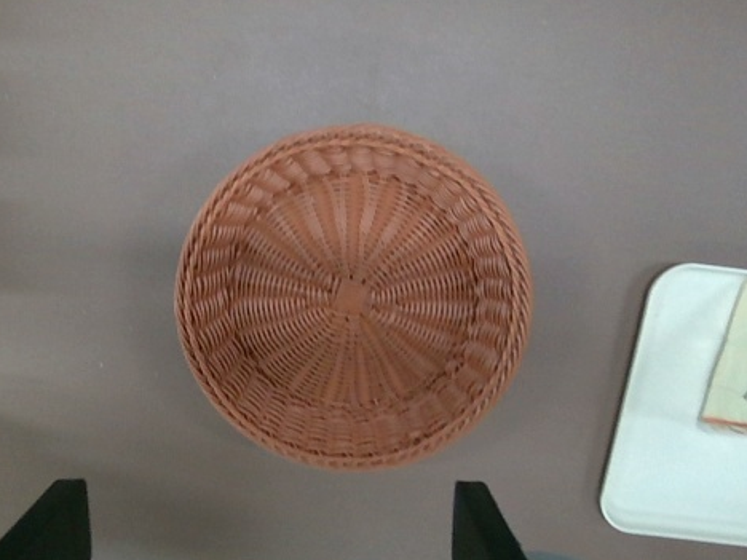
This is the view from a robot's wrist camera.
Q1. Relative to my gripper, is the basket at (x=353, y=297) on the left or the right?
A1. right

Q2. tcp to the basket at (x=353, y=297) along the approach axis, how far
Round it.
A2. approximately 39 centimetres

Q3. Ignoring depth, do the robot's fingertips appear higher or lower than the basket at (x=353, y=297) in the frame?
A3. lower

